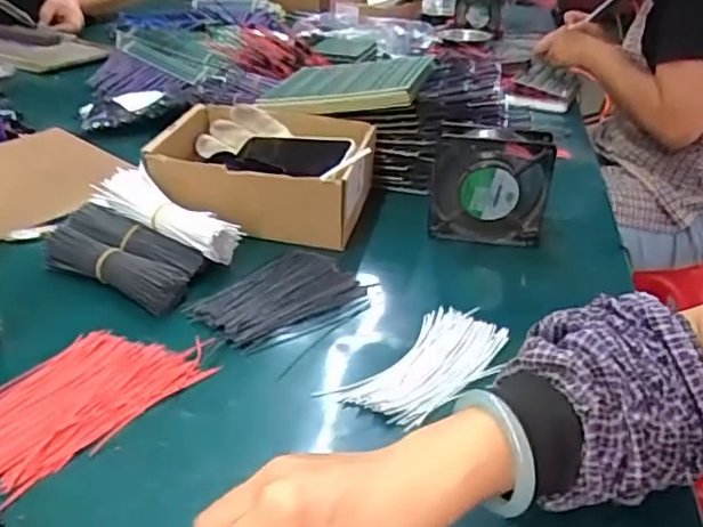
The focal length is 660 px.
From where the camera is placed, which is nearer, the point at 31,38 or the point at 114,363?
the point at 114,363

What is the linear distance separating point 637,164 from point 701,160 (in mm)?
105

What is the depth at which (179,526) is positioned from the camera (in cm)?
40.5

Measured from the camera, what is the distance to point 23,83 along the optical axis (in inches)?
48.86

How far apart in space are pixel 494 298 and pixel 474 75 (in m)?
0.275

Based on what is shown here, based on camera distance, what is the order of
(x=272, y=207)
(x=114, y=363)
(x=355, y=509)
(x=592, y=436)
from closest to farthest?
(x=355, y=509), (x=592, y=436), (x=114, y=363), (x=272, y=207)

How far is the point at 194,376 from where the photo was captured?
51.7cm

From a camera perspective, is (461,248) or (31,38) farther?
(31,38)

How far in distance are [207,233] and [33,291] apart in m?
0.172

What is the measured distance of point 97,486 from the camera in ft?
1.374

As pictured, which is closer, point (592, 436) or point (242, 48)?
point (592, 436)

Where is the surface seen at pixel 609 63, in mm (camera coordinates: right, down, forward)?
(470, -365, 1200)

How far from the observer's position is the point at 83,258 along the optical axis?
0.639 meters

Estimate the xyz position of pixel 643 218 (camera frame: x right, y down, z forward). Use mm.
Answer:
(497, -77, 1125)

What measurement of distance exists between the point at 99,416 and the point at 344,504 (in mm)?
230

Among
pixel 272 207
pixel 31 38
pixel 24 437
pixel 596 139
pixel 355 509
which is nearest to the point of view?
pixel 355 509

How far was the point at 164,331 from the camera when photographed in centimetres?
57.0

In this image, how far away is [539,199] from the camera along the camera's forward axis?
0.687 metres

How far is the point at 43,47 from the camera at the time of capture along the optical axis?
156.4 centimetres

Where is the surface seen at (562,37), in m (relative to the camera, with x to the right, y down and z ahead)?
(0.393, -0.423, 1.231)

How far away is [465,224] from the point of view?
717mm

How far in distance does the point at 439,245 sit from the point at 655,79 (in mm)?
643

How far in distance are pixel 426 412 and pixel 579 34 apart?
0.987 meters
